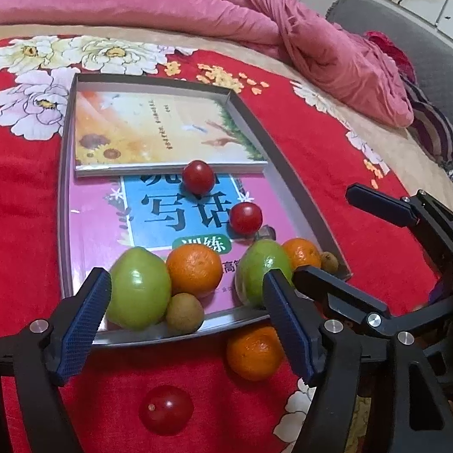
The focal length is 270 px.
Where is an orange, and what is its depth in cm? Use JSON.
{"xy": [195, 268], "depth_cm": 16.4}
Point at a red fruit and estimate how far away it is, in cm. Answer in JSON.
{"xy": [198, 175], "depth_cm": 23.0}
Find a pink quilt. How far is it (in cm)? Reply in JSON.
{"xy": [253, 12], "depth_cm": 63.6}
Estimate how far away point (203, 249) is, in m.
0.174
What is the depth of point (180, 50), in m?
0.445
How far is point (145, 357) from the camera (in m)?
0.148
